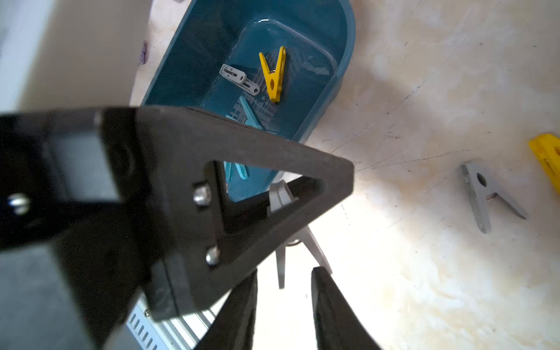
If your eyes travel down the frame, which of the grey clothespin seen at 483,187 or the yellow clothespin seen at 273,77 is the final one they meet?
the grey clothespin
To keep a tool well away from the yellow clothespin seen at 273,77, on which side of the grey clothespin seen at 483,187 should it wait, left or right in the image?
right
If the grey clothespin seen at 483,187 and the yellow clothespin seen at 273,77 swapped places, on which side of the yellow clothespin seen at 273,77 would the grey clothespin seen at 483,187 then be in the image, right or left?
left
